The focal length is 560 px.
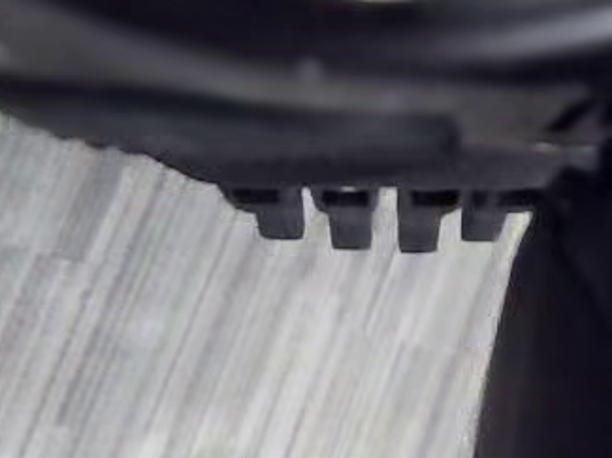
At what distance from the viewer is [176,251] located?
68.8cm

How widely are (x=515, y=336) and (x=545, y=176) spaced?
0.86 inches

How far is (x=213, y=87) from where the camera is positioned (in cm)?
5.8

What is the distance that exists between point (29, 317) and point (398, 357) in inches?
18.28

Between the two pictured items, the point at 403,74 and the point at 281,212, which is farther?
the point at 281,212

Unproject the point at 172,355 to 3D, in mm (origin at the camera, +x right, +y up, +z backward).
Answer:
(-157, -154, -703)

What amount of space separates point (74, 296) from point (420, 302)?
445 millimetres

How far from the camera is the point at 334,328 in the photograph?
770 millimetres

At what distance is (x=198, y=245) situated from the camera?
0.696m

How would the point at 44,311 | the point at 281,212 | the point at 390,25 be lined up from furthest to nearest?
the point at 44,311 > the point at 281,212 > the point at 390,25

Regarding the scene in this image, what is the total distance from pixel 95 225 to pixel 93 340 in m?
0.130

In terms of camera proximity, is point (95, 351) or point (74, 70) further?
point (95, 351)

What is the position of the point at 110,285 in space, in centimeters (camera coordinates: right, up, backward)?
(-21.4, -6.6, -66.9)

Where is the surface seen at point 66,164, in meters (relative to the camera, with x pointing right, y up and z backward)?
(-0.246, 0.065, -0.642)

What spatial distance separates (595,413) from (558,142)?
0.029m

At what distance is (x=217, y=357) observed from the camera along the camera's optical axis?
28.41 inches

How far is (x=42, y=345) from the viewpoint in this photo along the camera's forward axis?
0.656m

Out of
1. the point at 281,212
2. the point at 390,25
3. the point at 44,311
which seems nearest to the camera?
the point at 390,25

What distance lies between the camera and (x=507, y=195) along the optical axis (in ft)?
0.360

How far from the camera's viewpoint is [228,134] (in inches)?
2.55

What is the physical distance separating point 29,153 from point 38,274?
0.412 ft

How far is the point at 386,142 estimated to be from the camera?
63 mm

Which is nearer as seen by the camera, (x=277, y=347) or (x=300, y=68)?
(x=300, y=68)
